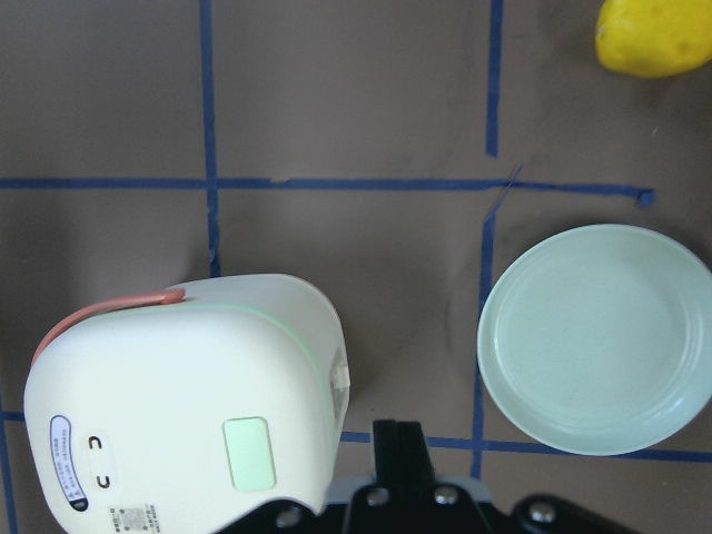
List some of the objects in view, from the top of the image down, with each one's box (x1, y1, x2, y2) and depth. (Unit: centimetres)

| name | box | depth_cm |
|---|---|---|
| yellow object | [595, 0, 712, 78] | 34.2 |
| pale green plate | [478, 225, 712, 455] | 41.7 |
| white plastic box | [24, 275, 349, 534] | 28.8 |

